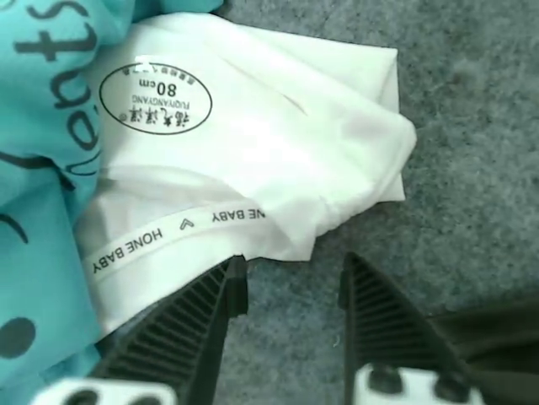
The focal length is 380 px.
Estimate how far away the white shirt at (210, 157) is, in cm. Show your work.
True size ≈ 10.1 cm
Opposite edges: (98, 184), (399, 112)
Size in pixels = √((399 - 98)² + (184 - 112)²) = 309 px
Depth = focal length · true size / size in pixels = 380 · 10.1 / 309 = 12.4 cm
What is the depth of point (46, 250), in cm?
11.7
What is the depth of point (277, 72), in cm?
12.0
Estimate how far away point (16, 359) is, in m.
0.11
